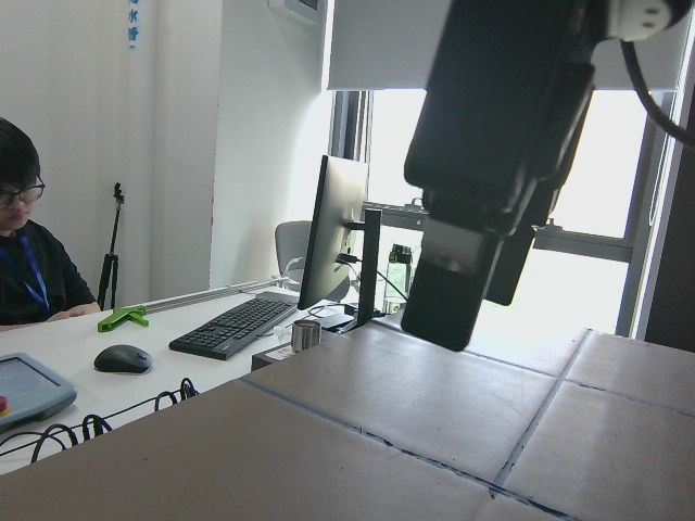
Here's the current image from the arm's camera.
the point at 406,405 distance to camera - 73.1 cm.
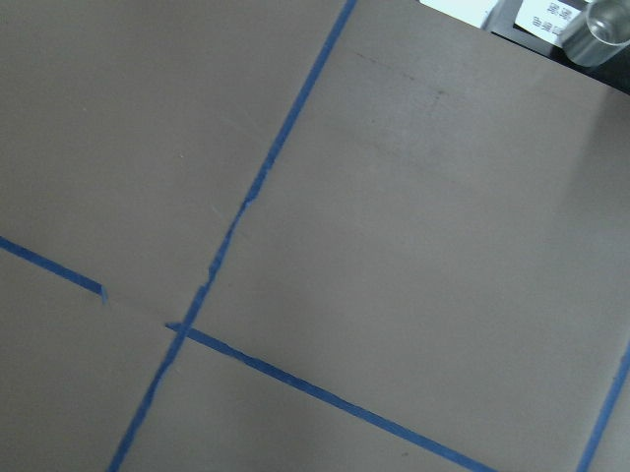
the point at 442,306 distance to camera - 43.9 cm.
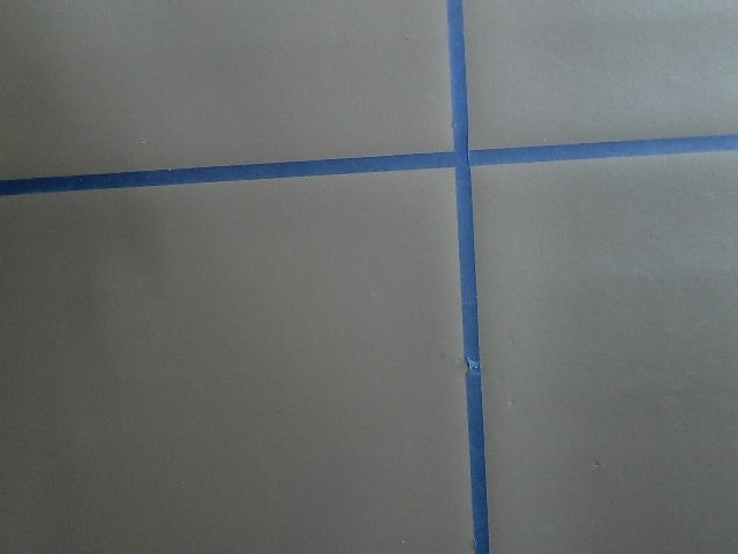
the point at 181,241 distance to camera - 34.7 cm.
